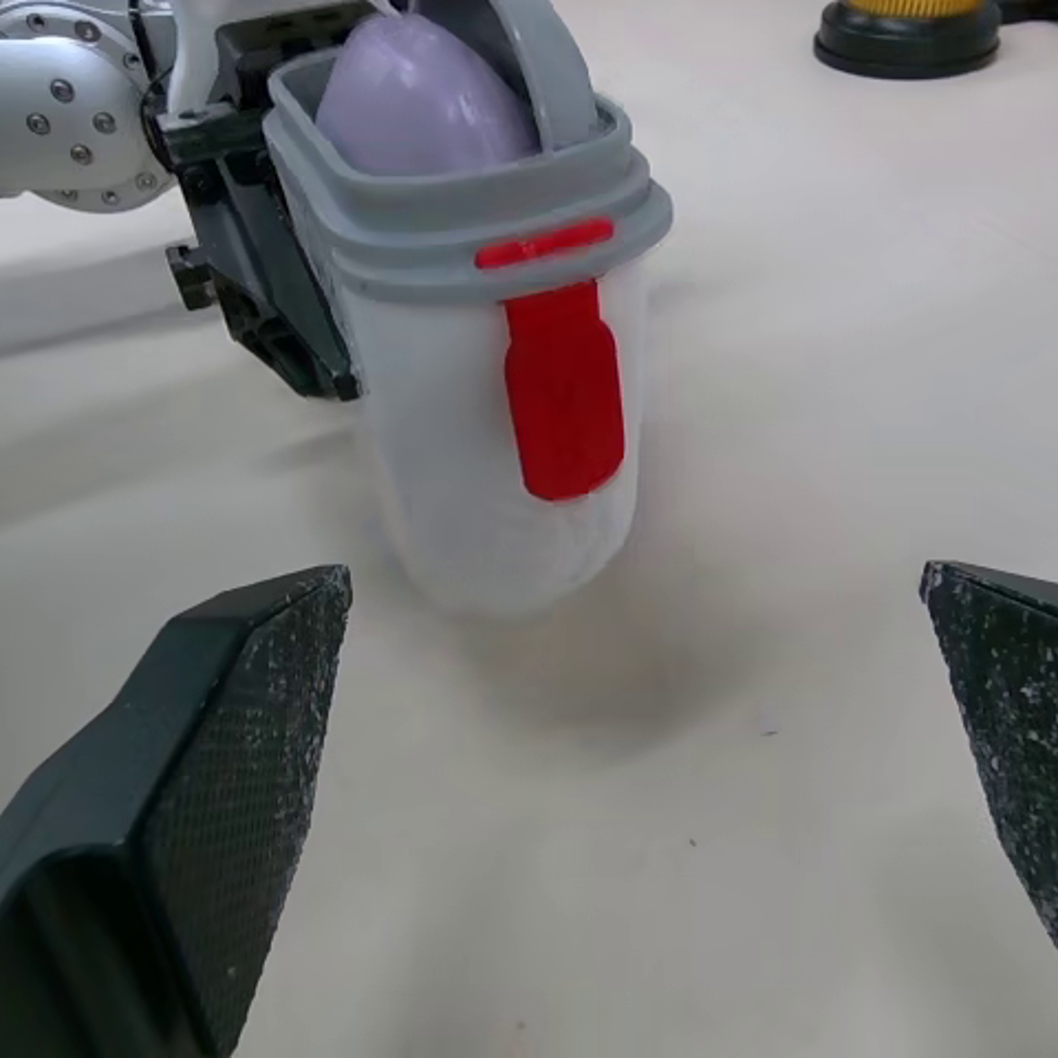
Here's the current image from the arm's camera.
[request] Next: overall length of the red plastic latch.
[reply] 26 millimetres
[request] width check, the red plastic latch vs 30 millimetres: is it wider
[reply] no
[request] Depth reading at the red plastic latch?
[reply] 105 millimetres
